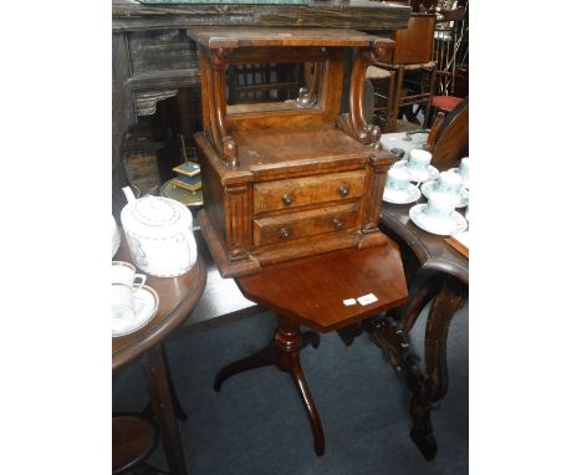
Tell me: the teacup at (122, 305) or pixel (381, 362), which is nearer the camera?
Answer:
The teacup at (122, 305).
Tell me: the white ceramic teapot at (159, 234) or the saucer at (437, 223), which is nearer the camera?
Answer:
The white ceramic teapot.
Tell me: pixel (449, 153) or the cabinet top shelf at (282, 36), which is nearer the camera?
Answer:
The cabinet top shelf at (282, 36).
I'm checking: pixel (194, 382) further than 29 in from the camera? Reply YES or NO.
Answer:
YES.
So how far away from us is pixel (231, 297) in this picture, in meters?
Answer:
About 1.212 m.
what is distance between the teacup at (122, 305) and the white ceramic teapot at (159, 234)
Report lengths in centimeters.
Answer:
About 15.0 cm.
